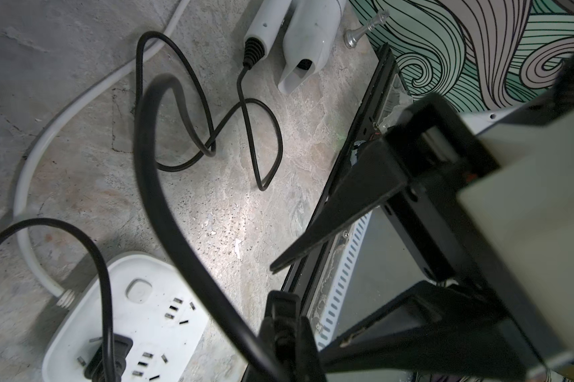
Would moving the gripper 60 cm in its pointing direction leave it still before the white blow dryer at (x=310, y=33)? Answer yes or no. No
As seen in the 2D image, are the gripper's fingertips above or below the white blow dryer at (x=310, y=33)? Below
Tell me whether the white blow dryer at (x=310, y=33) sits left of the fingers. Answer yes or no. No
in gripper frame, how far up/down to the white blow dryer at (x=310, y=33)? Up: 13.3 cm
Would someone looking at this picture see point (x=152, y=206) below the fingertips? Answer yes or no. No
